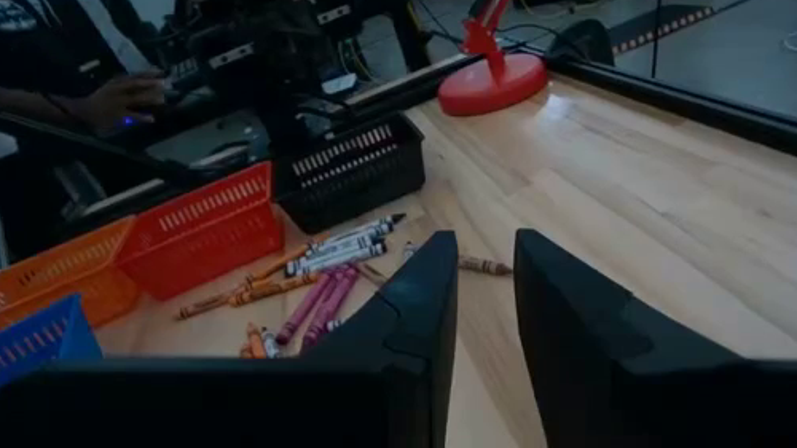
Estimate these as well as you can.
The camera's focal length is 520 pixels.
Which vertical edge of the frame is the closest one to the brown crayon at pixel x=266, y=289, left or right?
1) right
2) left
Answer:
2) left
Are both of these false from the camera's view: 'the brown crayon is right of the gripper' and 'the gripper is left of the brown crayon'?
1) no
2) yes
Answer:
2) yes
